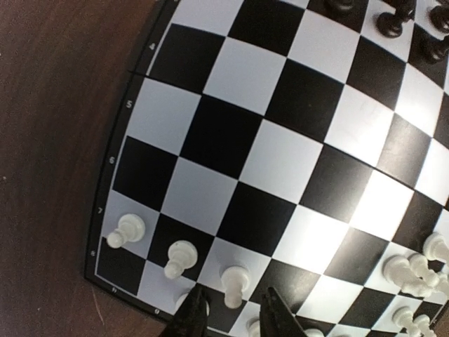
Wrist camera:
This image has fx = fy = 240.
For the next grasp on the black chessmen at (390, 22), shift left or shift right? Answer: Right
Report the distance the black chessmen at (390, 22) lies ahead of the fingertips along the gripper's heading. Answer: 0.048 metres
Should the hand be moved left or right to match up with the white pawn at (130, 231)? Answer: Left
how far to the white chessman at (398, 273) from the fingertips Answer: 0.093 metres
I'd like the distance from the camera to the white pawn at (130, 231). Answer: 0.114 metres
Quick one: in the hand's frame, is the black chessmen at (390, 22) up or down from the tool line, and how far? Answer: Up: 0.123 metres
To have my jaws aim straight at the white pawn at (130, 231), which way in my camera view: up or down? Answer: Up
